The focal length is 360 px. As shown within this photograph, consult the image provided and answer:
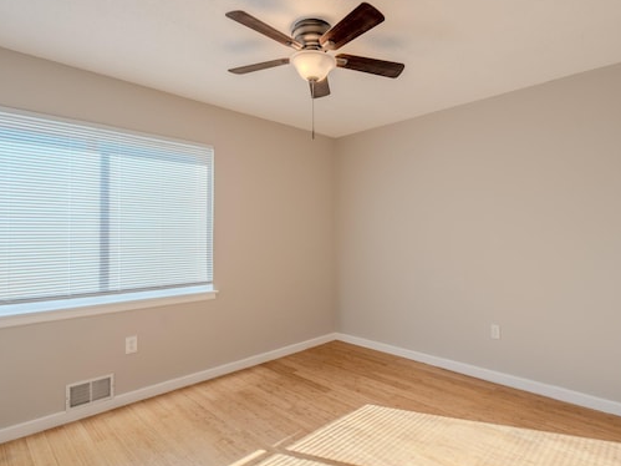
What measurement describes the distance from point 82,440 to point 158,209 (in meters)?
1.67

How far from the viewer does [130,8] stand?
1.93m

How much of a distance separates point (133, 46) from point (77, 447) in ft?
8.19

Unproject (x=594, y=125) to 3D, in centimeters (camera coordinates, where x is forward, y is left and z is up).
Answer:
(251, -211, 80)

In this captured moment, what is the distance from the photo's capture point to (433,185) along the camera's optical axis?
350cm

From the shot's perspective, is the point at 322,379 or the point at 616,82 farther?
the point at 322,379

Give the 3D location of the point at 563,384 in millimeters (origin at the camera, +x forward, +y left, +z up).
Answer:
(2677, -1968, -1176)

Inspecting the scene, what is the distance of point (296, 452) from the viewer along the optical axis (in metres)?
2.17

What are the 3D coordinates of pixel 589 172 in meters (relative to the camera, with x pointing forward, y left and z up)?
(2.54, -2.09, 0.45)

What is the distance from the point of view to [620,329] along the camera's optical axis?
7.91 ft

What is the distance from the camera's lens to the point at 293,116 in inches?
143

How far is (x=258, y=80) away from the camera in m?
2.77

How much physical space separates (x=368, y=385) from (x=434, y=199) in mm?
1844

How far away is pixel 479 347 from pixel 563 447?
3.65 ft

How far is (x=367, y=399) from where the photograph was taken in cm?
283

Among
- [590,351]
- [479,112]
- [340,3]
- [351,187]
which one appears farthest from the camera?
[351,187]

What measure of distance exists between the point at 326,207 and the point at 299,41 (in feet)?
8.28

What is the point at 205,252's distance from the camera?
3.37m

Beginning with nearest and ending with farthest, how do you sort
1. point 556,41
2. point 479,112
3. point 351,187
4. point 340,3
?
point 340,3
point 556,41
point 479,112
point 351,187

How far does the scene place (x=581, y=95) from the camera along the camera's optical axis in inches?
101

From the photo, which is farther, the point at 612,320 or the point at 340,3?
the point at 612,320

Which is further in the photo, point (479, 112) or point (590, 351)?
point (479, 112)

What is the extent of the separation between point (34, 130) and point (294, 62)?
6.10 ft
